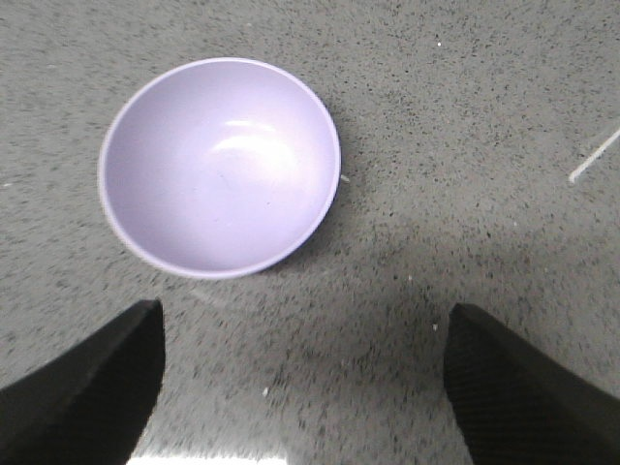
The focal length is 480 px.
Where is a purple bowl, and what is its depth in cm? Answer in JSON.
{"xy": [220, 157], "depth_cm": 32.1}
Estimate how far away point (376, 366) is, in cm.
28.5
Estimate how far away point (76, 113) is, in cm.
34.9
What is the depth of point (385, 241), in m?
0.311
